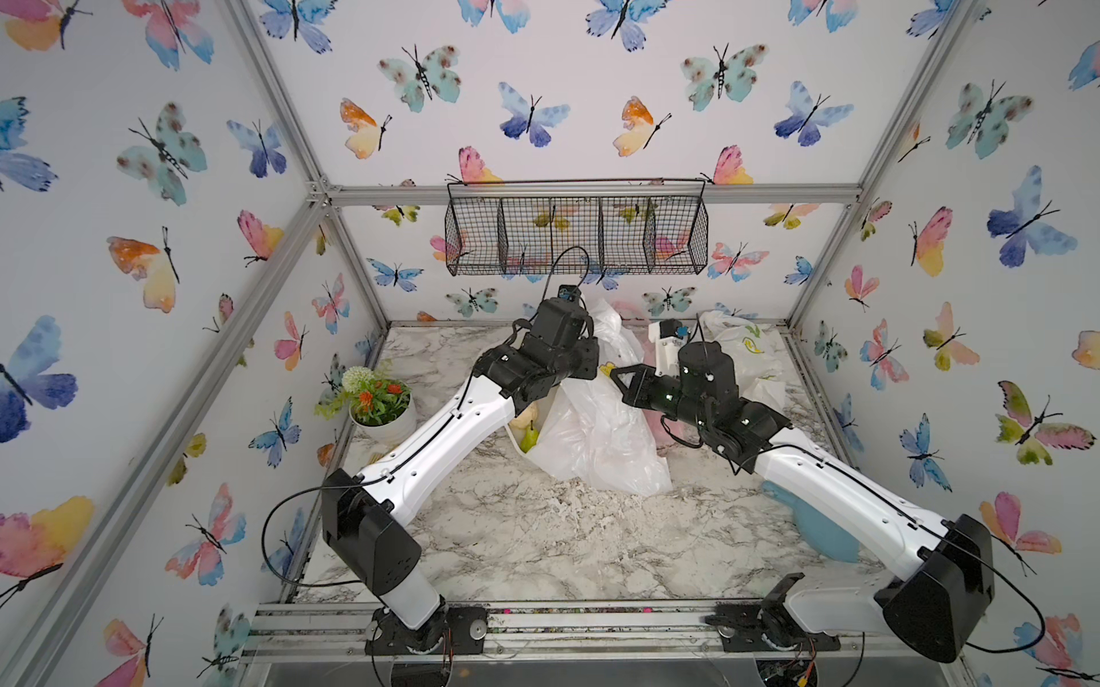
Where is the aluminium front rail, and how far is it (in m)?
(618, 628), 0.767 m
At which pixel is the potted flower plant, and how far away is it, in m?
(381, 410), 0.854 m
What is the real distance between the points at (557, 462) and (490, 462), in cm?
20.2
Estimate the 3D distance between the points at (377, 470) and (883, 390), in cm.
99.3
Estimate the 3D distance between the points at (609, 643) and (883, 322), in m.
0.846
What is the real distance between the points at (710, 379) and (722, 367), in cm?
2.3
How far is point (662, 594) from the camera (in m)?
0.795
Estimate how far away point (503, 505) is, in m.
0.903
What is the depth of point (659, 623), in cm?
77.1
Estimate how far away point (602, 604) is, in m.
0.785
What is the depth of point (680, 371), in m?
0.585
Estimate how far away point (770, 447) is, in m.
0.519
